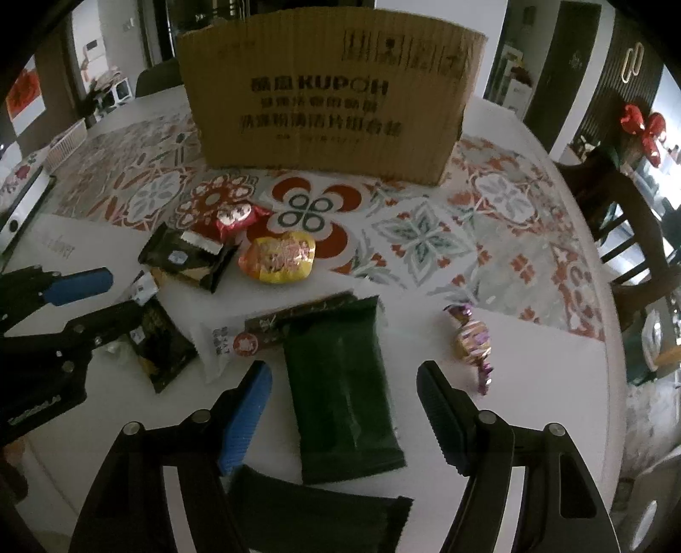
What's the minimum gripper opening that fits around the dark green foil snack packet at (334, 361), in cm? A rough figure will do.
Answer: 4
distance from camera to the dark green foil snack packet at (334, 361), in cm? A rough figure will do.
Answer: 12
